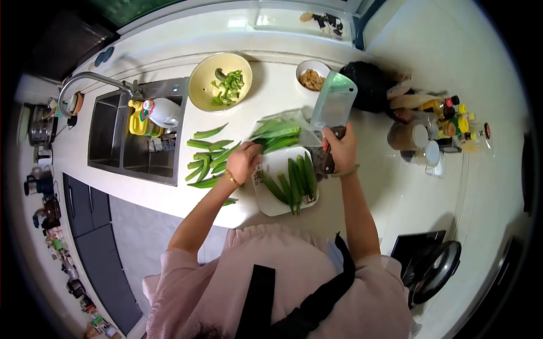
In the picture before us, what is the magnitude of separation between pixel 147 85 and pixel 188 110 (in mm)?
302

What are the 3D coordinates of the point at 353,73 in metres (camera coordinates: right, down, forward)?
(0.245, -0.286, 0.411)

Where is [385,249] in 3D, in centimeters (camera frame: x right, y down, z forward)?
(49.5, 33.6, 56.8)

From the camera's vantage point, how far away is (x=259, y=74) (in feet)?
1.726

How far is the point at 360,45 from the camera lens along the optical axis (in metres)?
0.338

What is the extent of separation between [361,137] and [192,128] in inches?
22.65

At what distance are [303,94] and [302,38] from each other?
19.1 cm

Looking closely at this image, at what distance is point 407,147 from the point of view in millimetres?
454

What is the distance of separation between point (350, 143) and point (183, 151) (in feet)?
1.729

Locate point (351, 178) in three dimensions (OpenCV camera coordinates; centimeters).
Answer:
(16.6, 1.4, 33.0)

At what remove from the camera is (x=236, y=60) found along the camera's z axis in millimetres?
512

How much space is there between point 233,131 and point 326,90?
31.5 centimetres

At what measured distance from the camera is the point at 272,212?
52.0 cm

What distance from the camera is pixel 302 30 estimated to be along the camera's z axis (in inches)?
14.33

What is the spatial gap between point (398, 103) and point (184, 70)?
779 mm

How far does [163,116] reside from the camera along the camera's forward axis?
538mm

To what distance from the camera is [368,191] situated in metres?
0.538

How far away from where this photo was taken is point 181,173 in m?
0.570
